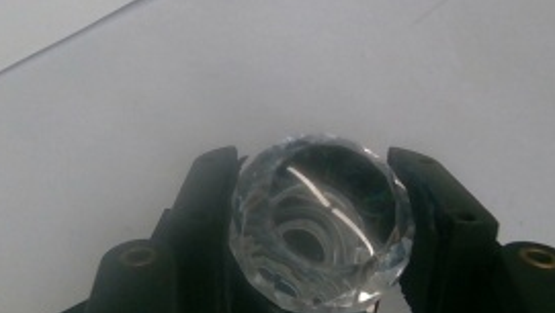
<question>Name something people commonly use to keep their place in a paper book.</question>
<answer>People commonly use a bookmark to keep their place in a paper book.</answer>
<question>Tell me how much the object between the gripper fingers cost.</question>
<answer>Can't tell from the photo.</answer>
<question>Estimate, in the real 3D scene, the distance from the point at (134, 56) to the point at (320, 234). Use centimetres. Tell me briefly.</question>
<answer>It's about 12.2 cm.</answer>
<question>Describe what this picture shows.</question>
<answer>A clear, faceted glass-like object sits between two black gripper fingers above a plain pale surface.</answer>
<question>Along the viewing direction, how far away is the point at (320, 234), in centimetres? Tell me briefly.</question>
<answer>Approximately 8.9 cm.</answer>
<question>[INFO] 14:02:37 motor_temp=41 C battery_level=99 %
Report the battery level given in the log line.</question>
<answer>The battery level is 99 %.</answer>
<question>Give the 3D distance separating the point at (101, 301) and the point at (506, 133). Use centimetres. Tell me briefly.</question>
<answer>roughly 16.9 cm</answer>
